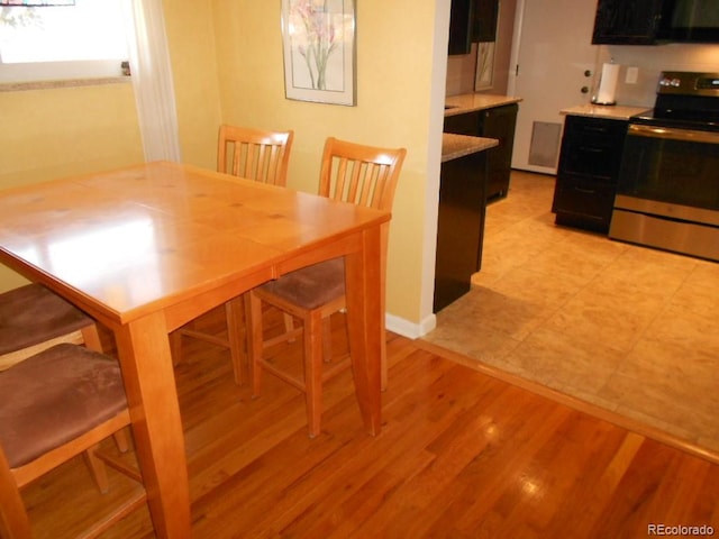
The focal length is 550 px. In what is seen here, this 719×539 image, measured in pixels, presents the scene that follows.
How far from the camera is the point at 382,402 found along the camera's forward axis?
2.31 m

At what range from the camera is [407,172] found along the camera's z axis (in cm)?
254

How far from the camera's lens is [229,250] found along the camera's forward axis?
152 centimetres

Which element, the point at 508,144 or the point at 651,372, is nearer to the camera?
the point at 651,372

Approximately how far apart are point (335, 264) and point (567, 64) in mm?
4287

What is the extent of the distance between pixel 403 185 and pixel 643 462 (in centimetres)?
149

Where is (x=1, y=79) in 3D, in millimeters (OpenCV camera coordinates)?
(-1635, -870, 2504)

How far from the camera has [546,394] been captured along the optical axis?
2348mm

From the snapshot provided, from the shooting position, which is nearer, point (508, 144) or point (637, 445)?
point (637, 445)

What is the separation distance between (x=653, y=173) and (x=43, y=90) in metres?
3.75

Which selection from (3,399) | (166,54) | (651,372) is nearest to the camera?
(3,399)

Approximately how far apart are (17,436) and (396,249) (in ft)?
5.92

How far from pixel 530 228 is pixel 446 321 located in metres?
1.77

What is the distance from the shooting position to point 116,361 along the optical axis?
1.60 metres

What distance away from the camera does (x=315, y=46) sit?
2693mm

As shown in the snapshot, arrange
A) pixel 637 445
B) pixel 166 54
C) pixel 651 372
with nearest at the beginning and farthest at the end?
pixel 637 445
pixel 651 372
pixel 166 54

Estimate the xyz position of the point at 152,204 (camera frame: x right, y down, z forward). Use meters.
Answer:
(-0.73, -0.23, 1.93)

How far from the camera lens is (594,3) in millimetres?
5051

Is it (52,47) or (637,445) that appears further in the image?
(52,47)

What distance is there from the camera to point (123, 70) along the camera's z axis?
115 inches

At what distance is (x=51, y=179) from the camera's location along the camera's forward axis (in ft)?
8.98

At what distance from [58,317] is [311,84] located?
5.38ft

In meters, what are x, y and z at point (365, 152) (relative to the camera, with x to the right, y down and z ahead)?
(0.02, -0.46, 2.13)
